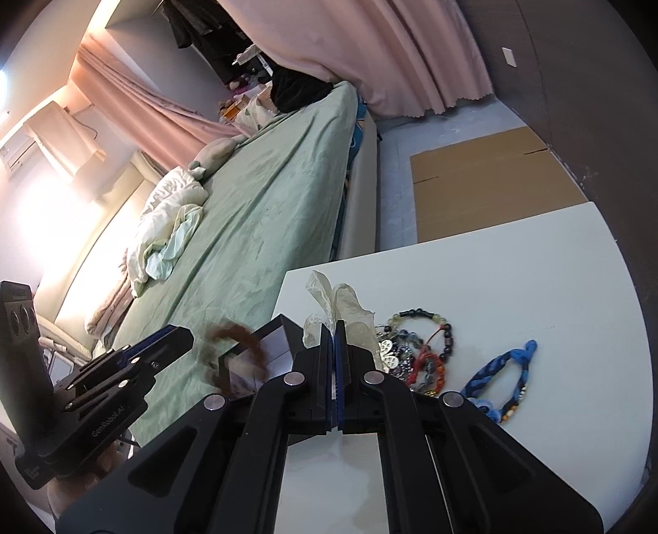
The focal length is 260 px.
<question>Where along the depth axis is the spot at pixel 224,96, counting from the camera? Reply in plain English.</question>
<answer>Along the camera's viewing axis, the spot at pixel 224,96 is 195.6cm out.</answer>
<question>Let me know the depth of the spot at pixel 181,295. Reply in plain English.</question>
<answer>In camera coordinates, the spot at pixel 181,295 has a depth of 61.5cm.</answer>
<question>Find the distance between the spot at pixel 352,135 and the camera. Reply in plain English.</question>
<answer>From the lens, the spot at pixel 352,135 is about 90.7cm away.</answer>
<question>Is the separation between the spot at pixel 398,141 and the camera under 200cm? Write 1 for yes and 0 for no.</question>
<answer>1</answer>
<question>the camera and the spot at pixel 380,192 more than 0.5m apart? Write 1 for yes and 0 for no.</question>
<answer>1</answer>
